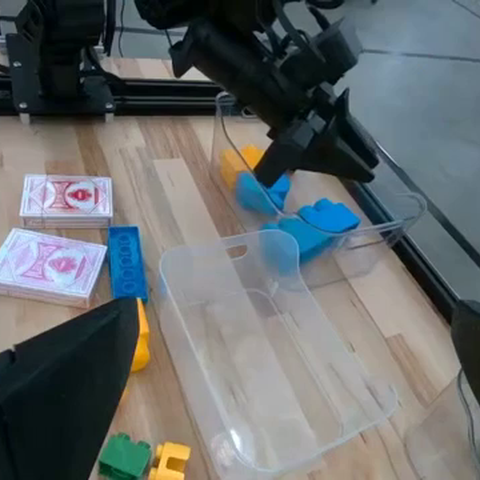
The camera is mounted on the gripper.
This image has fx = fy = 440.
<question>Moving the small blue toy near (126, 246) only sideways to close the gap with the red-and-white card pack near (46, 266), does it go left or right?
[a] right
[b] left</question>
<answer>[b]</answer>
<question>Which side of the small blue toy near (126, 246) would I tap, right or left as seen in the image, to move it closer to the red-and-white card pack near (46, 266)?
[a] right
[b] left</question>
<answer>[a]</answer>
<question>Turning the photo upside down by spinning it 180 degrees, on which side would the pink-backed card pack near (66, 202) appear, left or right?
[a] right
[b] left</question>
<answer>[a]</answer>
